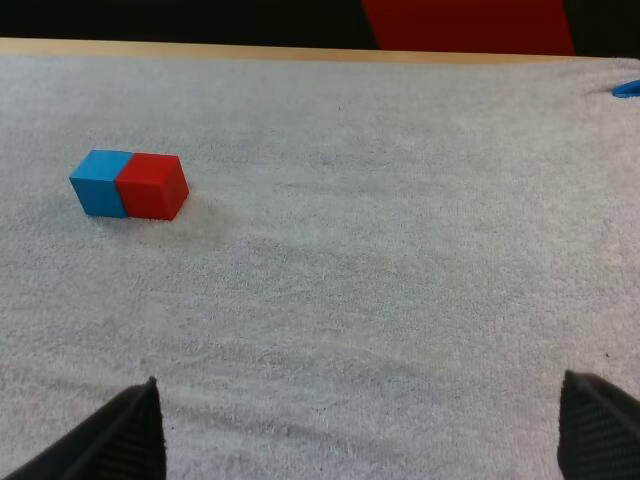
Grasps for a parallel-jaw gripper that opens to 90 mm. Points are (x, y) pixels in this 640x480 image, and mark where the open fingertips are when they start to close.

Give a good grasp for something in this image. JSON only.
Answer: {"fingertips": [[154, 218], [189, 179]]}

